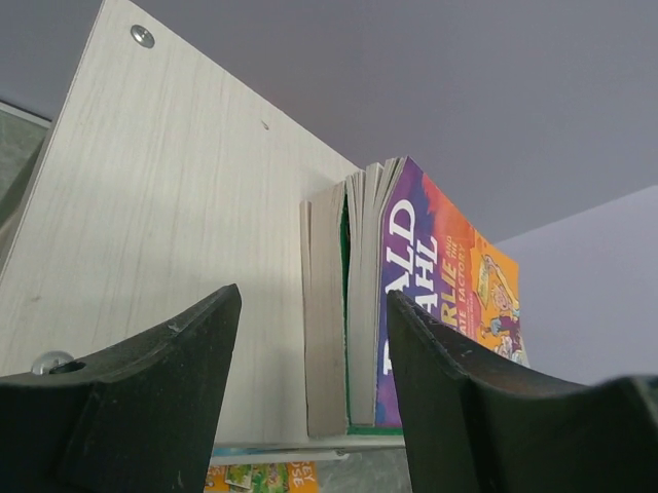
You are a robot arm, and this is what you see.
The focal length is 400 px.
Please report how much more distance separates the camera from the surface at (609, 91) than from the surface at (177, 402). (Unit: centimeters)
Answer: 44.0 centimeters
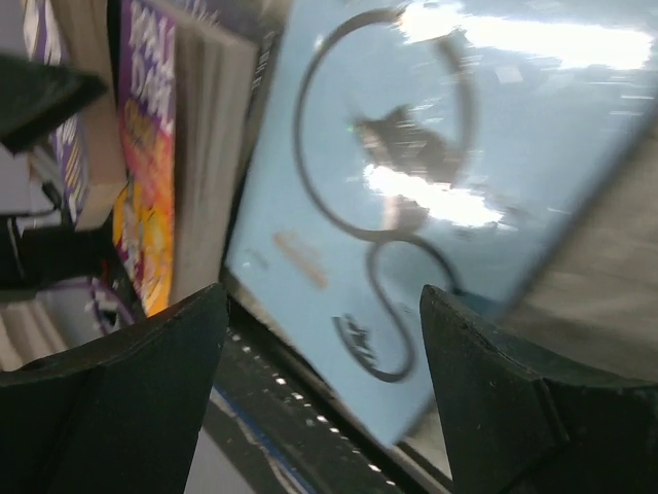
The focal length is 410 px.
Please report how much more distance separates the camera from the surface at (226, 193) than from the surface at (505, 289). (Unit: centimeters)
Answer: 9.2 centimeters
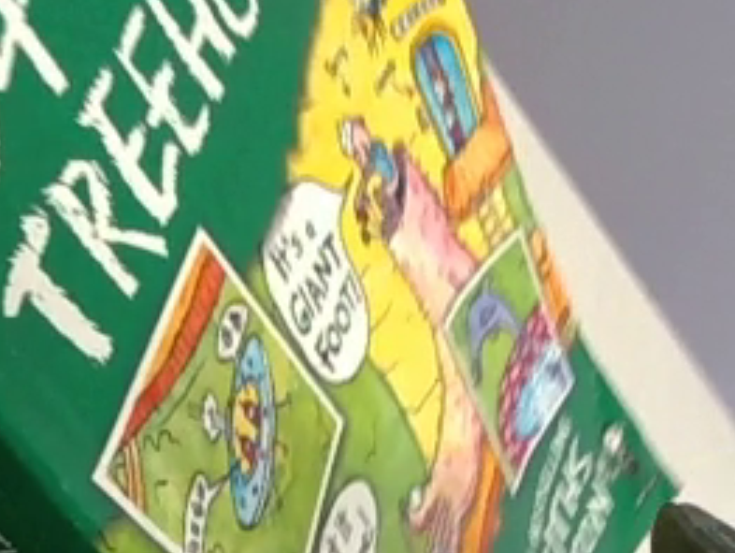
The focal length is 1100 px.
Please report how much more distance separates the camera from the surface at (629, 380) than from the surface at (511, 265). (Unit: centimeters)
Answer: 13.4 centimeters
